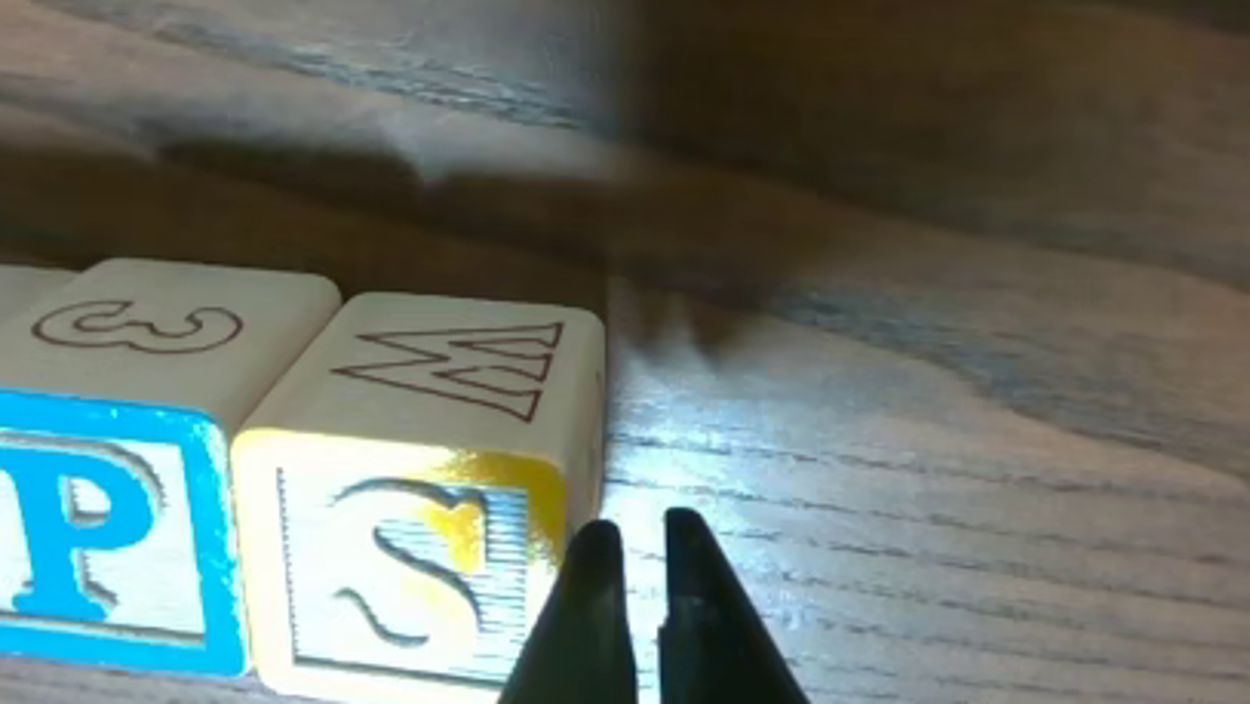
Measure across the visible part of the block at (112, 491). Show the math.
True span ≈ 4.1 cm
Opposite edges: (96, 661), (135, 263)
Span in pixels = √((135 - 96)² + (661 - 263)²) = 400 px
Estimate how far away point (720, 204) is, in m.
0.106
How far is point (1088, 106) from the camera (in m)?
0.099
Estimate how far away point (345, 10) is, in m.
0.103
